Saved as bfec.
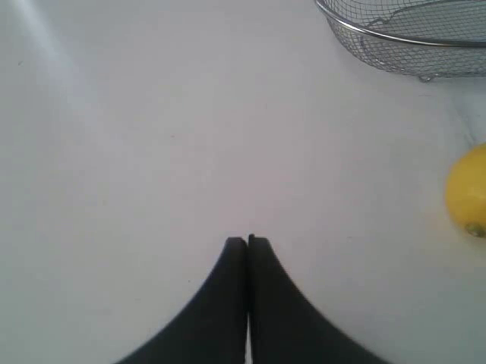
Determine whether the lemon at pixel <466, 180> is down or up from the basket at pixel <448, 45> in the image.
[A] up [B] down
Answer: B
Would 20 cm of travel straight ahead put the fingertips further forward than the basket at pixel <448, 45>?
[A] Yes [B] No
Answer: A
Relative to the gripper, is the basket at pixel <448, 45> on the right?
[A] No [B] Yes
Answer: B
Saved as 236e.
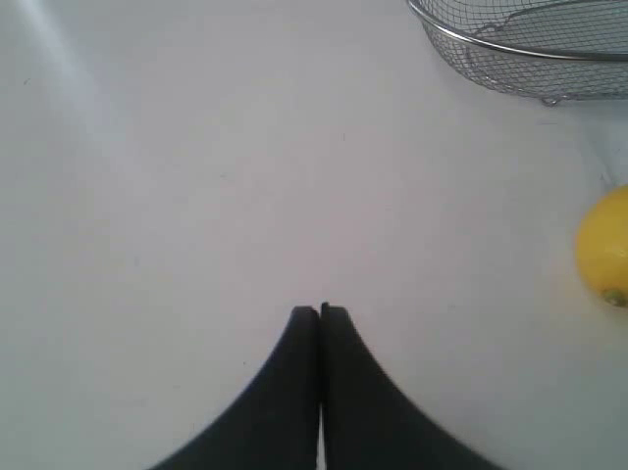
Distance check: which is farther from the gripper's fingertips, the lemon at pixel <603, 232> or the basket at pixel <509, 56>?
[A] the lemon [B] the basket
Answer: B
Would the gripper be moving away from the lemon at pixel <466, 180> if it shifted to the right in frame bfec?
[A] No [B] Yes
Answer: A
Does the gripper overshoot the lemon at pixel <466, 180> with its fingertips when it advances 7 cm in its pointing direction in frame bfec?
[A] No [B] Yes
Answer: A
